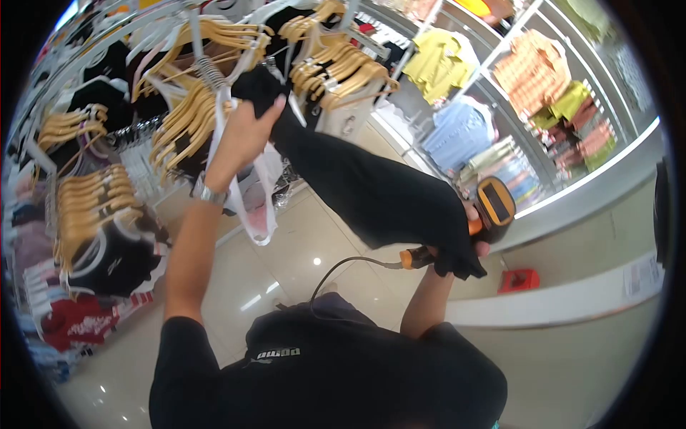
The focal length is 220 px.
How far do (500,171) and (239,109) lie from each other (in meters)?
1.612

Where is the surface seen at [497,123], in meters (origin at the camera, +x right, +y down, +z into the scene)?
(1.177, -0.648, 1.173)

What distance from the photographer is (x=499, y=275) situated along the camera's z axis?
1.627m

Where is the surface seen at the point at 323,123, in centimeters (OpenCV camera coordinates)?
(-4.9, -34.2, 79.3)

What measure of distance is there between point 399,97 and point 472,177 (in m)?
1.009

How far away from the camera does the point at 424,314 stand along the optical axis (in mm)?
361

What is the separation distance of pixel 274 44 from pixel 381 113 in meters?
1.362

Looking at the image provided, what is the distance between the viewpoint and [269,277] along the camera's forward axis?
1.315 meters

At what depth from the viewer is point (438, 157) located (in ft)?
5.332

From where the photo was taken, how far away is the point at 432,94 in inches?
51.23

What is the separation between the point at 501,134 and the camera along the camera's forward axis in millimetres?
1187

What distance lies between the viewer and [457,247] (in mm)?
221

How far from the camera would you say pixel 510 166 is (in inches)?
44.60

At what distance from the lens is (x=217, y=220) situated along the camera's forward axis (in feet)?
0.993

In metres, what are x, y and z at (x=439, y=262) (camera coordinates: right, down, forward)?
(0.116, 0.056, 0.223)

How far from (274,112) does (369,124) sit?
1.796m
